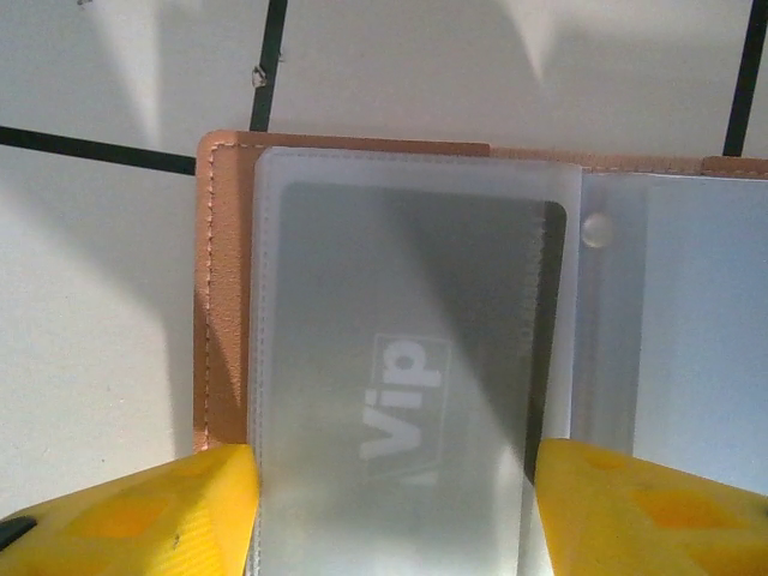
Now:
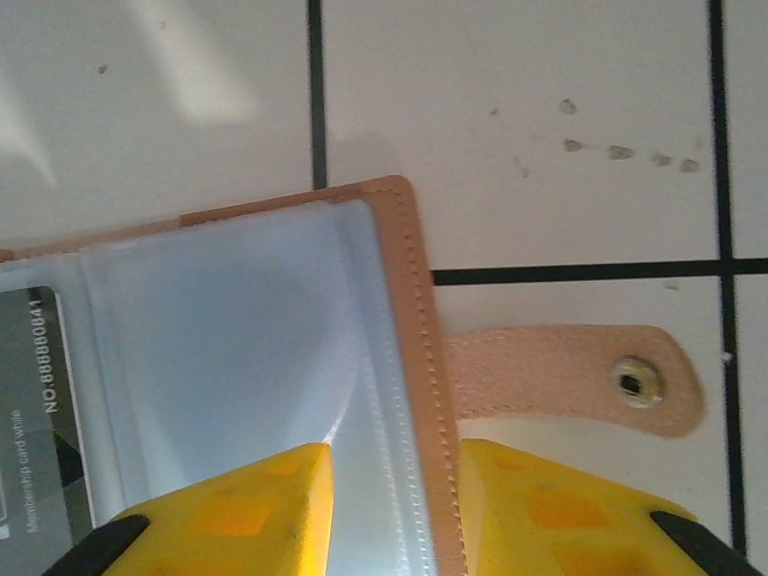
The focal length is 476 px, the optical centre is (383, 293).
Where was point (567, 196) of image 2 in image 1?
out of view
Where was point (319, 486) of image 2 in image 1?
on the gripper
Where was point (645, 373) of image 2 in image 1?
out of view
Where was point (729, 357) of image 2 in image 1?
out of view
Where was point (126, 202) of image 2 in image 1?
[497, 107]
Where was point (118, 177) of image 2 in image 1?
[492, 75]
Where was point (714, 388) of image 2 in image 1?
out of view
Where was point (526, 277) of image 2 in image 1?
out of view
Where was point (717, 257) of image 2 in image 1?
out of view
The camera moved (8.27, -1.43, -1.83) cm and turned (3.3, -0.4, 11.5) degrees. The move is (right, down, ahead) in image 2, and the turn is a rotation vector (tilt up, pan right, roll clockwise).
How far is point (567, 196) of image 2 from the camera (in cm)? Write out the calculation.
In image 1: out of view, so can't triangulate
Estimated depth ≈ 11.7 cm
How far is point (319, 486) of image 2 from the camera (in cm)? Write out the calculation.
In image 1: it moves with the camera, so can't triangulate
Estimated depth ≈ 8.0 cm
